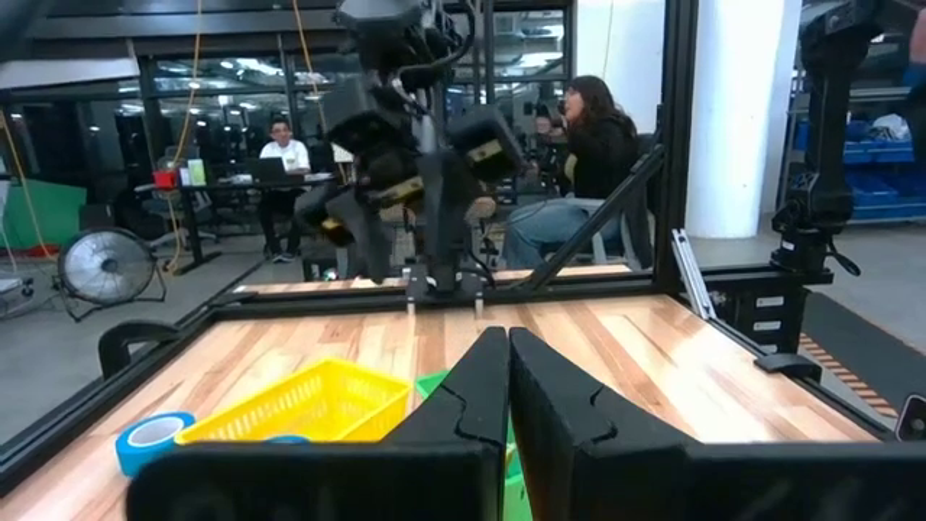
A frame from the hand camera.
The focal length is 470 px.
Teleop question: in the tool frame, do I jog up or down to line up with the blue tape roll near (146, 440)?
Down
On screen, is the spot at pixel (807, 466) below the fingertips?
Yes
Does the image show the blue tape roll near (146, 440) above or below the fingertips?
Below
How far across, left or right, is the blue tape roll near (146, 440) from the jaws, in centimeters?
Left 28.5 centimeters
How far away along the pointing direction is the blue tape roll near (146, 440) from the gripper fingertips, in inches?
8.9 inches
